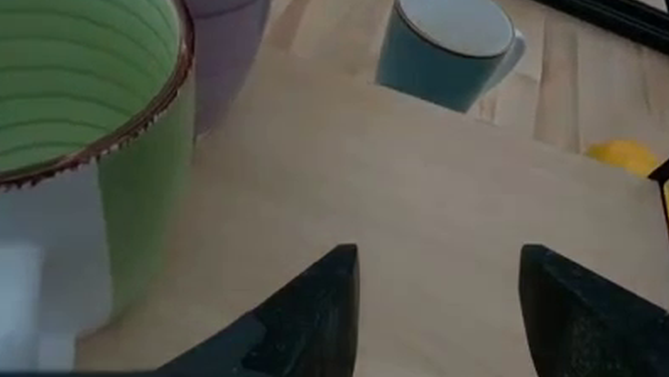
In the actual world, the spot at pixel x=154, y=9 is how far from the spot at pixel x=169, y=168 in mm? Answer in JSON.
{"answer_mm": 39}
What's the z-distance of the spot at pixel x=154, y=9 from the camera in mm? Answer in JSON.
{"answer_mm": 137}
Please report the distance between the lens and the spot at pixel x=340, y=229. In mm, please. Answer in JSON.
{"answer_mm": 234}
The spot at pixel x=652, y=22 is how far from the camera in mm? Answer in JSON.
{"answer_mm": 693}
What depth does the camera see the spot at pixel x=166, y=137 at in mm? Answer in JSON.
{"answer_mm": 126}
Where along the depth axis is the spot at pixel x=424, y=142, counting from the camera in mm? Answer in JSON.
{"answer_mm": 274}
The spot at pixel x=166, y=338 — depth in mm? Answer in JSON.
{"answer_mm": 194}
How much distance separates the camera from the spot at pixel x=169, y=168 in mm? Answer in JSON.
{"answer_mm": 137}
